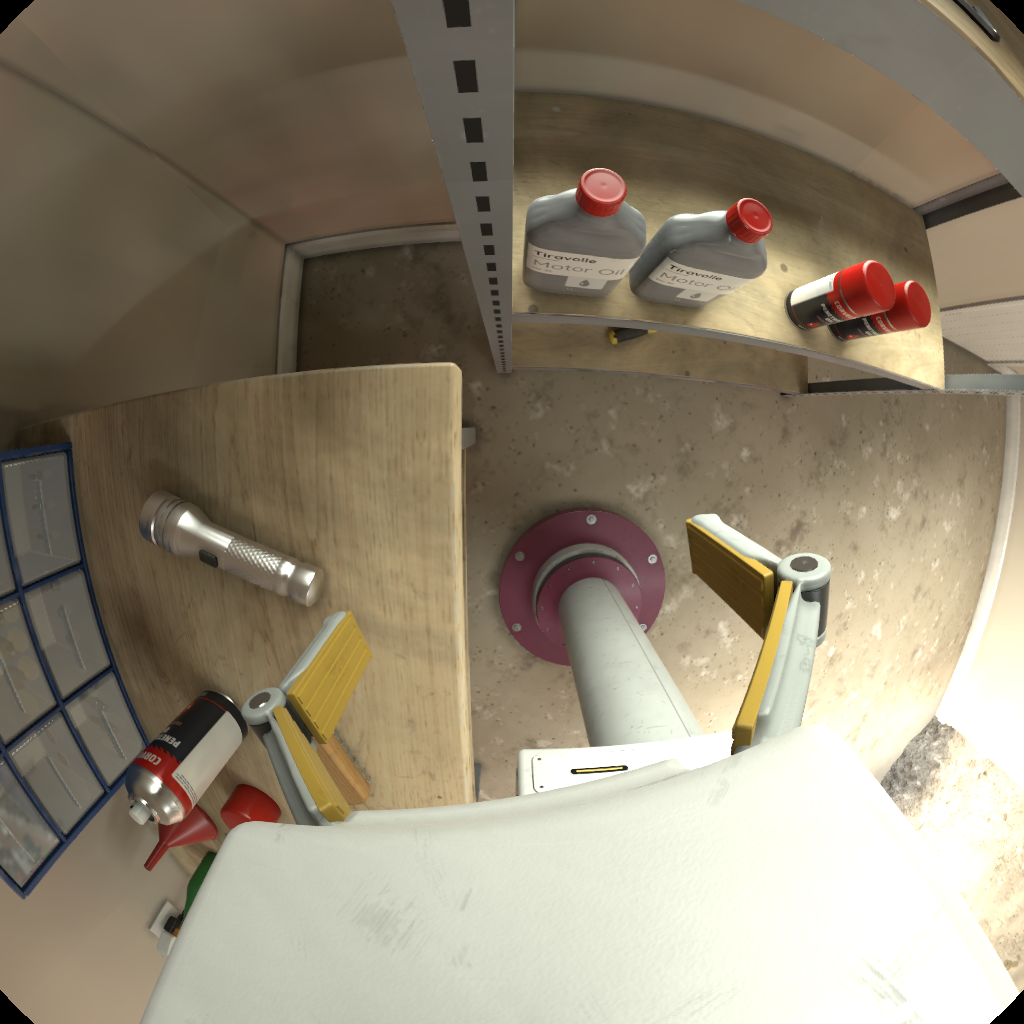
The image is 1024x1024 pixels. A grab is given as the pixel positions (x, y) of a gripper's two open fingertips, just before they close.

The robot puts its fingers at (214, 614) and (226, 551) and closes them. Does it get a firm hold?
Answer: No

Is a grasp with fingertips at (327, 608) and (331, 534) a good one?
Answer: No

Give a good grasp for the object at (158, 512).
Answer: [[229, 575], [232, 505]]

